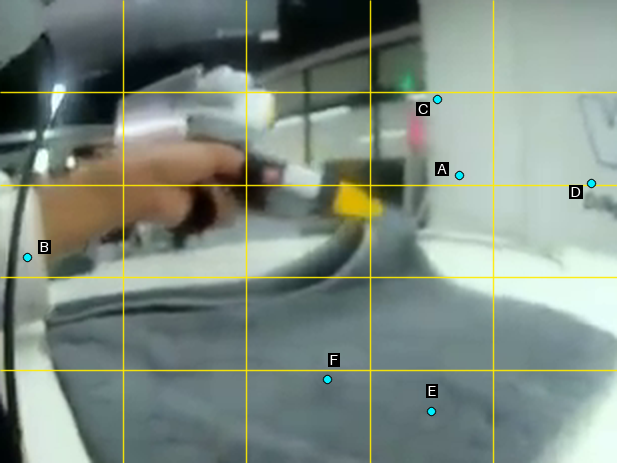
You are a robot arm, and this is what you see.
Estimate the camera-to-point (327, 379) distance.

0.22 meters

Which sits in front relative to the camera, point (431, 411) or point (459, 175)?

Point (431, 411)

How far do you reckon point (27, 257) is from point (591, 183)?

3.19 meters

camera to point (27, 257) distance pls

0.27 meters

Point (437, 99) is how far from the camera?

3.18 meters

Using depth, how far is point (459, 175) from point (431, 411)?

3.16 meters

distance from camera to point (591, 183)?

2.53 meters

